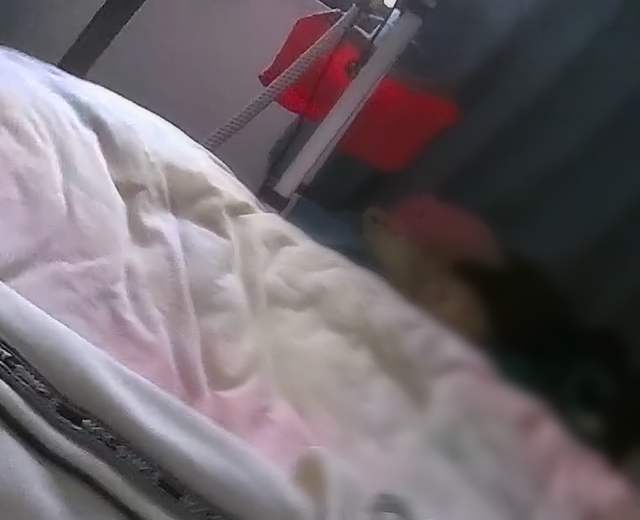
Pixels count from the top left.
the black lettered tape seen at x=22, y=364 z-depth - 0.2 m
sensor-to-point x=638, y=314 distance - 1.6 m
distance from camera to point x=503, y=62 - 1.5 m
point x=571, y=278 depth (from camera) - 1.6 m
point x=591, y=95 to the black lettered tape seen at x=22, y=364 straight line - 1.5 m
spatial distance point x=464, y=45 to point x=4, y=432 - 1.4 m
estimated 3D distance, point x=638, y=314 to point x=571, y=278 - 0.2 m
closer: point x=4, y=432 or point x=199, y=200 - point x=4, y=432
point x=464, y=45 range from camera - 1.5 m
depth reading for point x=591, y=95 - 1.5 m
